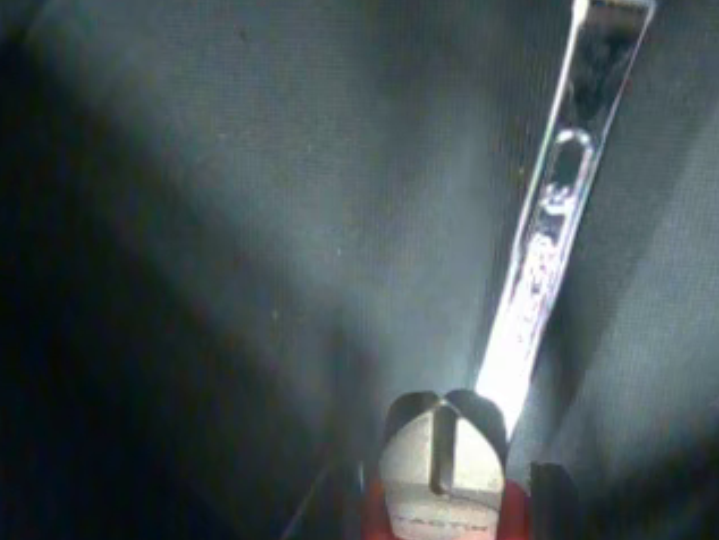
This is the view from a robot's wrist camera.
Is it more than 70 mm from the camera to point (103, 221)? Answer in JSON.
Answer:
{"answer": true}
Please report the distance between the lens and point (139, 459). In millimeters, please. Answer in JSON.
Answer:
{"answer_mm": 172}
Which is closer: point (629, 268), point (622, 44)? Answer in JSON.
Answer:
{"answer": "point (622, 44)"}
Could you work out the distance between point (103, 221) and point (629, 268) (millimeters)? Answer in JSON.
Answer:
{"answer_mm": 106}
